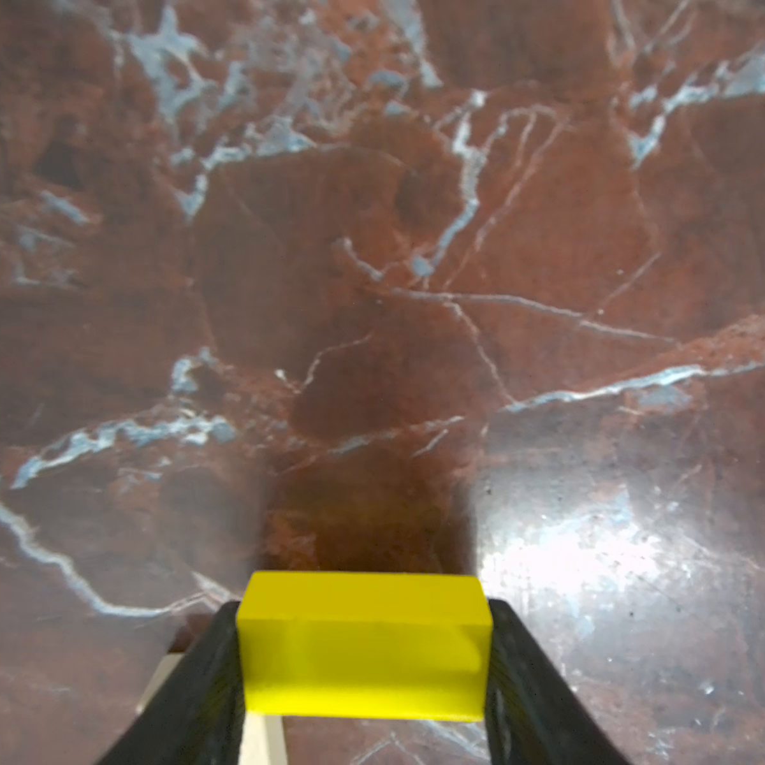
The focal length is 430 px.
* **the yellow block @ (363, 655) depth value:** 3.3 inches
